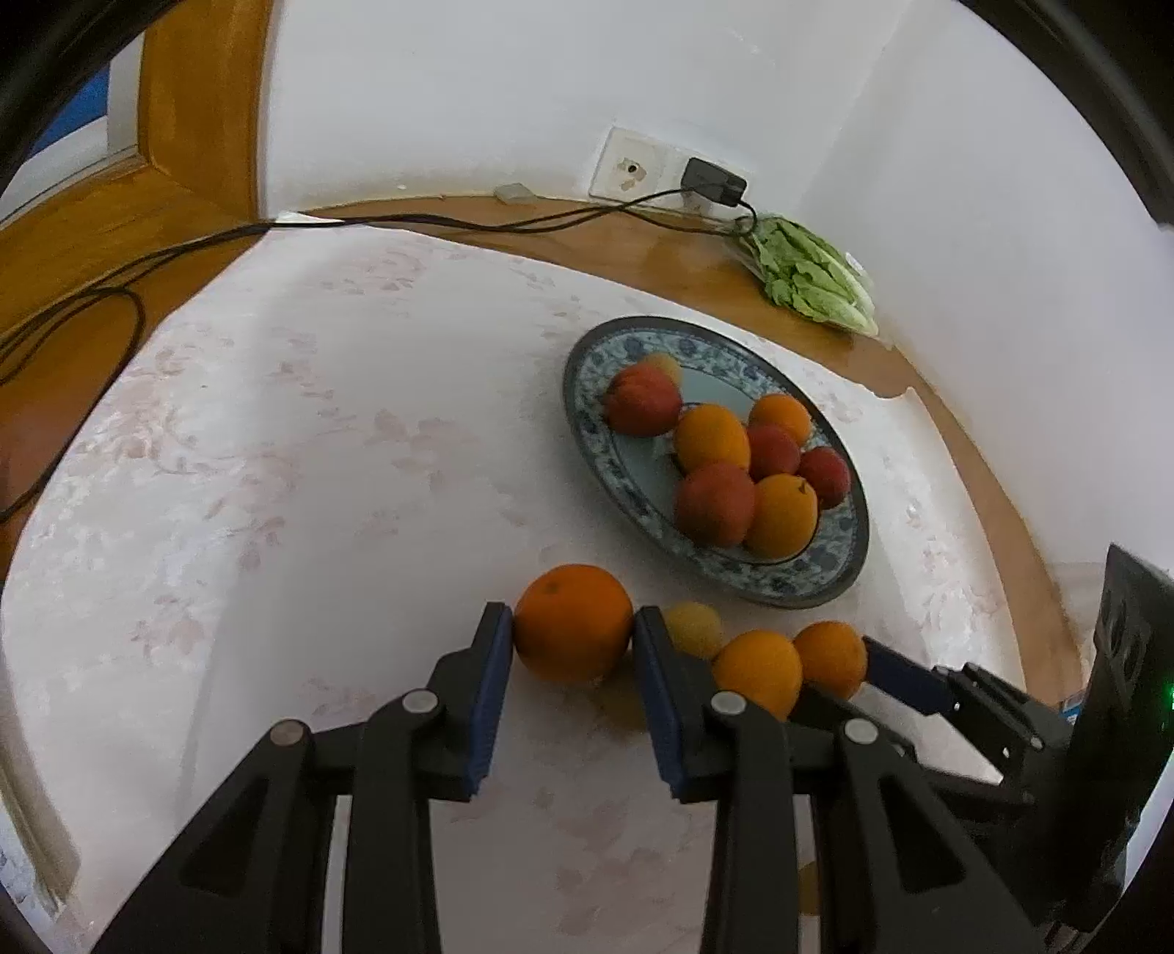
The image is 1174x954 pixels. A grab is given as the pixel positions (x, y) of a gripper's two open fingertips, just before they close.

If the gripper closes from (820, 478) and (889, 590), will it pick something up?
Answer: No

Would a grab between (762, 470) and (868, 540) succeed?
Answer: Yes

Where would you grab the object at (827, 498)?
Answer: [[763, 459], [856, 600]]

